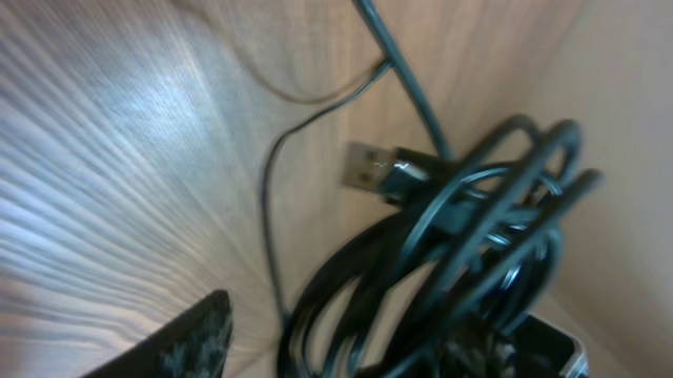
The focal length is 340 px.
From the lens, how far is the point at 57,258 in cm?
19.6

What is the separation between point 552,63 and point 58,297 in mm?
639

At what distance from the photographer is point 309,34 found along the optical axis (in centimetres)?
19.5

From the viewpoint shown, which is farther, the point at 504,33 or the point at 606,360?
the point at 606,360

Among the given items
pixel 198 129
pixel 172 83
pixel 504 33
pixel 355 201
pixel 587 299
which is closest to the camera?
pixel 172 83

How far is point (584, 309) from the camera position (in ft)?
2.489

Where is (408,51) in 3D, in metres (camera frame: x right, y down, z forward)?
(0.056, -0.109, 0.268)

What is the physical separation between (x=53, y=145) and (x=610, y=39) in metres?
0.584

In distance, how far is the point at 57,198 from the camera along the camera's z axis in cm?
16.9

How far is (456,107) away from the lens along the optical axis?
1.359 ft

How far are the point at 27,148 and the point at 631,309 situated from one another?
2.977 feet

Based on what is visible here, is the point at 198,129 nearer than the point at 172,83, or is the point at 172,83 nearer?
the point at 172,83

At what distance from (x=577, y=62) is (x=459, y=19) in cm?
31.9

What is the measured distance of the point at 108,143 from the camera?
16.5 centimetres

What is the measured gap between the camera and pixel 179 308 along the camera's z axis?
338 mm

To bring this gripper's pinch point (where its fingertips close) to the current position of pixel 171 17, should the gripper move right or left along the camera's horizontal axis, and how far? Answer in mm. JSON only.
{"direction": "left", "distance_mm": 69}

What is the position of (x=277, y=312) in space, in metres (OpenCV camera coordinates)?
(-0.101, 0.205, 0.570)

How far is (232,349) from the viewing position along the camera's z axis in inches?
22.21

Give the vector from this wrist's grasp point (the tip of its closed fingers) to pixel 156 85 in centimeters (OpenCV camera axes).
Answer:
(-8.4, -8.3, 6.4)

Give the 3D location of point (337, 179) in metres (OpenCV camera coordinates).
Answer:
(0.000, -0.011, 0.349)

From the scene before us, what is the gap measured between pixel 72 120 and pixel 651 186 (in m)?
0.675

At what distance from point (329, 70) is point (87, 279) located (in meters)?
0.213

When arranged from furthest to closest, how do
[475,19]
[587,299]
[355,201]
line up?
1. [587,299]
2. [355,201]
3. [475,19]

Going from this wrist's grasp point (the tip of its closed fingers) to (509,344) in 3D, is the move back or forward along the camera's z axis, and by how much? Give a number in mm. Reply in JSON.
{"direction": "back", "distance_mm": 30}

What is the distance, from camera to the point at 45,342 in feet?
0.806

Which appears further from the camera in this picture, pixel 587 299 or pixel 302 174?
pixel 587 299

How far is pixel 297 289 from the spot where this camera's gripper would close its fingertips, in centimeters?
46.9
